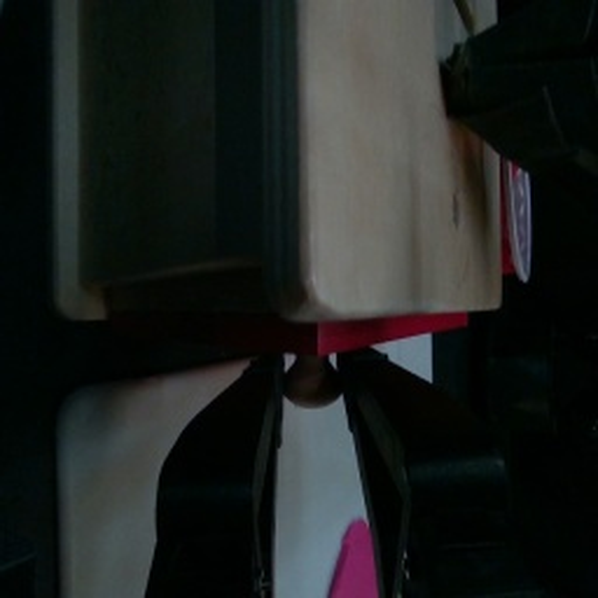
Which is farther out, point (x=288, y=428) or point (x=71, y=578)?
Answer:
point (x=288, y=428)
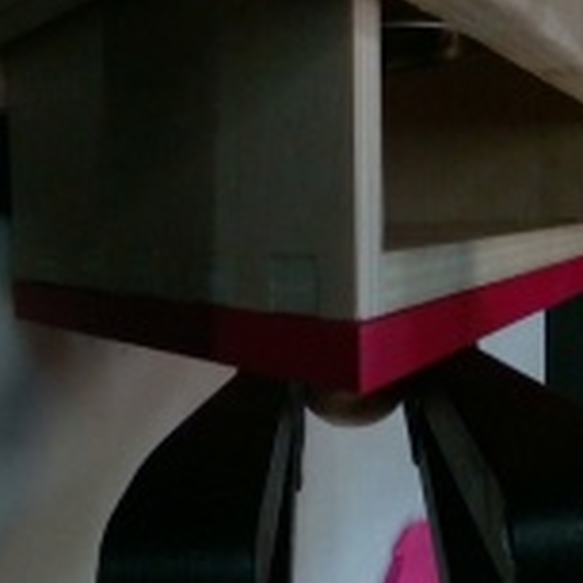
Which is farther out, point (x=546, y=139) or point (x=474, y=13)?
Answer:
point (x=546, y=139)
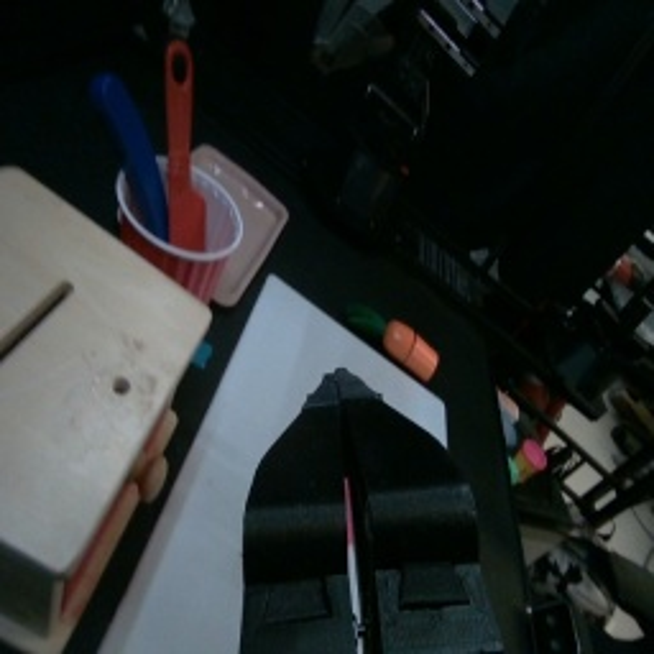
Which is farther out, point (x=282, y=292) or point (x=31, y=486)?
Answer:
point (x=282, y=292)
